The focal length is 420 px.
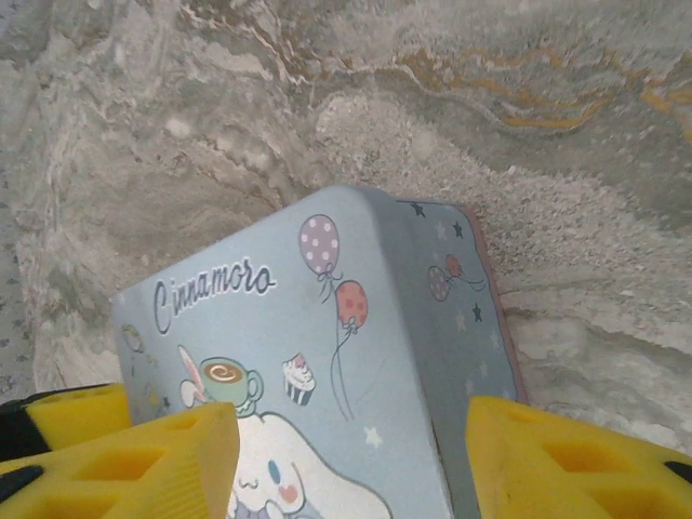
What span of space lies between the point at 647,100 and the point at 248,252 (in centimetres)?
13.7

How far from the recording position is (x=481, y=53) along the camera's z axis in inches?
6.46

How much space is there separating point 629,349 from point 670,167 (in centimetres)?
6.0

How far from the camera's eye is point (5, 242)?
2.065 ft

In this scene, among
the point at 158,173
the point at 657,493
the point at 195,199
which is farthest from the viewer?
the point at 158,173

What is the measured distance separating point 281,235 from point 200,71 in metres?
0.205

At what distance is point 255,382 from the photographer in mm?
146

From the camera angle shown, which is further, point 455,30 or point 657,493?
point 455,30

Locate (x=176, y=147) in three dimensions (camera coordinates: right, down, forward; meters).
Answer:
(-0.123, -0.081, 0.303)

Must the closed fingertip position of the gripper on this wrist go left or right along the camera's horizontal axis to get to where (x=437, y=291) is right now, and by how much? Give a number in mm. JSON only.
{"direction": "right", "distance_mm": 25}

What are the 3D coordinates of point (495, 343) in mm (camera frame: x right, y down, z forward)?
(53, 30, 151)

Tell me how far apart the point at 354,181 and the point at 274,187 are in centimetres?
5.8

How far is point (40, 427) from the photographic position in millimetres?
196

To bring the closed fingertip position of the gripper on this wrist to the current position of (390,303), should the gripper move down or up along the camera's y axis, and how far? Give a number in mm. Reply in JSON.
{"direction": "up", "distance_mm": 24}

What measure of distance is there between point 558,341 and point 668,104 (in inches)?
3.34

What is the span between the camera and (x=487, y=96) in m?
0.164

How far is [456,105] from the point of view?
0.172 meters

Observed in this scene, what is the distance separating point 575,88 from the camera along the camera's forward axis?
0.145 metres

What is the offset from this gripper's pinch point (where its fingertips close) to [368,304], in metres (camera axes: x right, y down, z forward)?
(0.004, -0.024, 0.019)

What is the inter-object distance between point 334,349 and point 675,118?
4.95 inches

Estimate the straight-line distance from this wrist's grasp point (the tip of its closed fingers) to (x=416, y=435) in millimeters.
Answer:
23

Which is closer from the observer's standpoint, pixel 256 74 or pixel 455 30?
pixel 455 30

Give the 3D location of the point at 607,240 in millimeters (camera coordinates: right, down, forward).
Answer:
(88, -7, 142)

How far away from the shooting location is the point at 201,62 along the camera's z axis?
27.8 cm

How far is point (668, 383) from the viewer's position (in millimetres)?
134

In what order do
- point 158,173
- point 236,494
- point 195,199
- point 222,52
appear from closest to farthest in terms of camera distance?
point 236,494 < point 222,52 < point 195,199 < point 158,173

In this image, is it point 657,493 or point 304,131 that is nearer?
point 657,493
